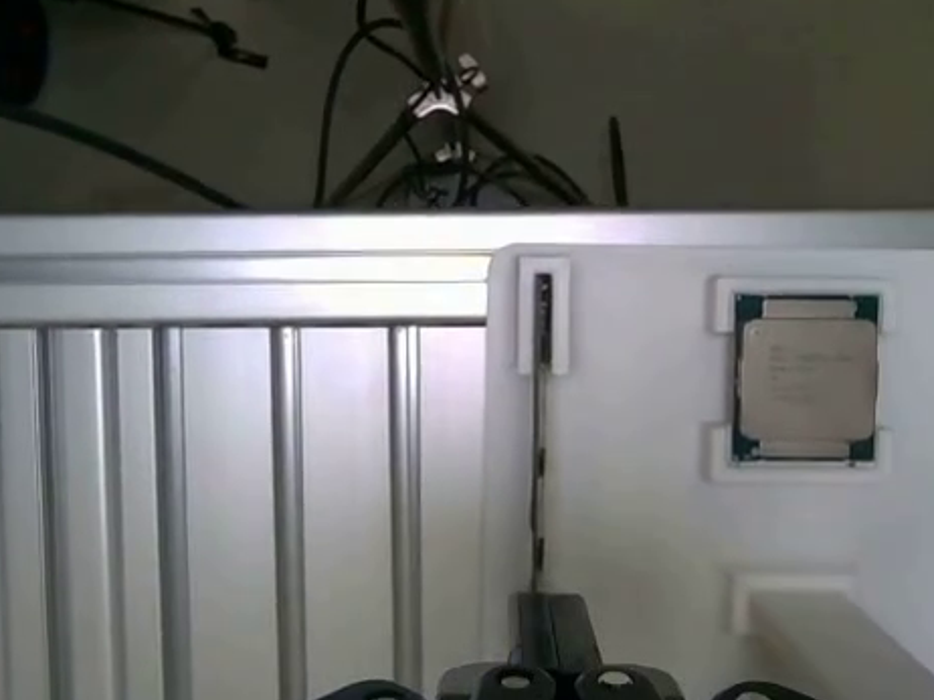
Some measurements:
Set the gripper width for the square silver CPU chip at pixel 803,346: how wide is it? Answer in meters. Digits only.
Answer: 0.04
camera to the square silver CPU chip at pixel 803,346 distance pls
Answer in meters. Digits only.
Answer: 0.24
